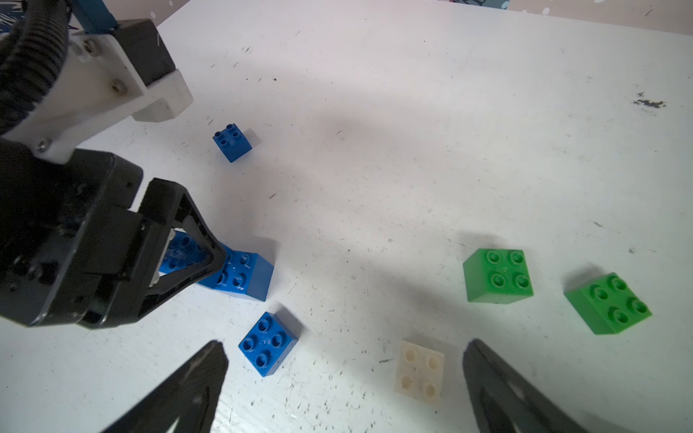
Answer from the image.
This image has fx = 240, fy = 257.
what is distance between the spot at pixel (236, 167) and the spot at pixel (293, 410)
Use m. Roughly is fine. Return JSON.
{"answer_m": 0.24}
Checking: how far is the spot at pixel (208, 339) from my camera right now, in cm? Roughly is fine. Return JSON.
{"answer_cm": 22}
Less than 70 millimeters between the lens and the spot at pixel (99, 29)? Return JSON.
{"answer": false}
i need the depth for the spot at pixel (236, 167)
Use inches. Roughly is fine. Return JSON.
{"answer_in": 12}
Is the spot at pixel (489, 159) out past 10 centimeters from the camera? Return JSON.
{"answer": true}
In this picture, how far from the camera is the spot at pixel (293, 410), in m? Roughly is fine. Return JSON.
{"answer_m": 0.19}
